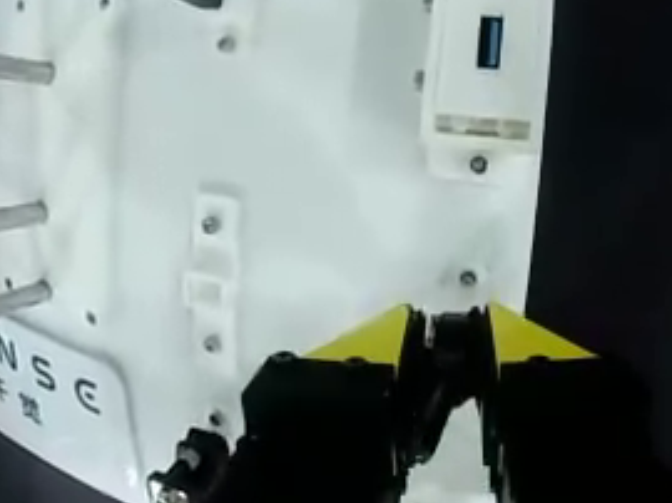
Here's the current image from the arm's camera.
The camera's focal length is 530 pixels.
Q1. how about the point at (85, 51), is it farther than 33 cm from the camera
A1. no

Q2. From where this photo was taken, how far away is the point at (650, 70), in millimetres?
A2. ~124 mm

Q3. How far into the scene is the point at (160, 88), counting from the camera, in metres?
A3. ~0.160 m

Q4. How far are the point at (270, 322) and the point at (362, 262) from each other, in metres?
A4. ~0.037 m

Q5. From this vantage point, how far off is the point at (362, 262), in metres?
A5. ~0.152 m

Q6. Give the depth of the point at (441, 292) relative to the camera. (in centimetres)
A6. ~14.7 cm

